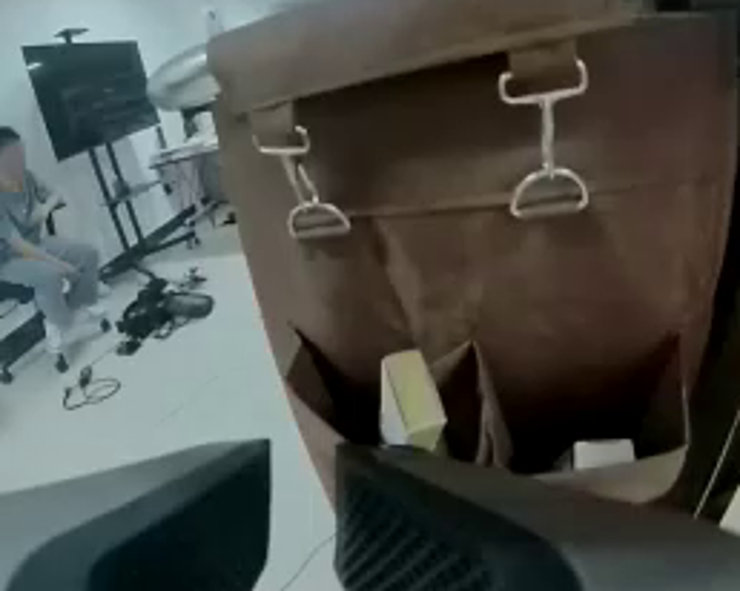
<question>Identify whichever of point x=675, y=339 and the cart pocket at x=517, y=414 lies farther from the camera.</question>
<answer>The cart pocket at x=517, y=414, I'd say.</answer>
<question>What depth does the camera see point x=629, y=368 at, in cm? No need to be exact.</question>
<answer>Approximately 23 centimeters.</answer>
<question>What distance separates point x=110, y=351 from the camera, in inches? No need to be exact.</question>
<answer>Its depth is about 82 inches.</answer>
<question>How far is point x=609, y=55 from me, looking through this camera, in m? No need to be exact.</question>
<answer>It's 0.15 meters away.</answer>
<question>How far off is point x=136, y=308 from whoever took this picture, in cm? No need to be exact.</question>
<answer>Point x=136, y=308 sits about 230 centimeters away.</answer>
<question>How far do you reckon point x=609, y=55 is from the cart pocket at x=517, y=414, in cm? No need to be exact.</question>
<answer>It's about 20 centimeters.</answer>
